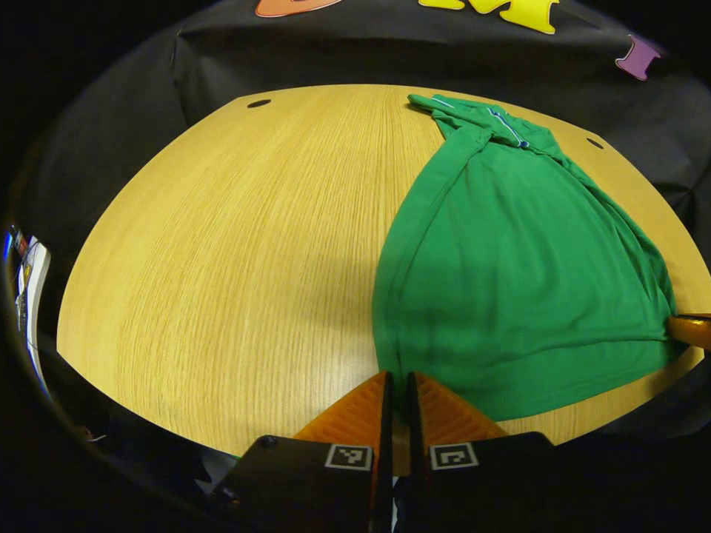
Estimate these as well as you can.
Along the camera's viewing axis, the point at column 532, row 350 is 12 centimeters out.
In this image, the depth of the green polo shirt seen at column 512, row 259 is roughly 16 centimeters.
The range from the camera to the wooden table seen at column 231, row 244 is 18 centimeters.
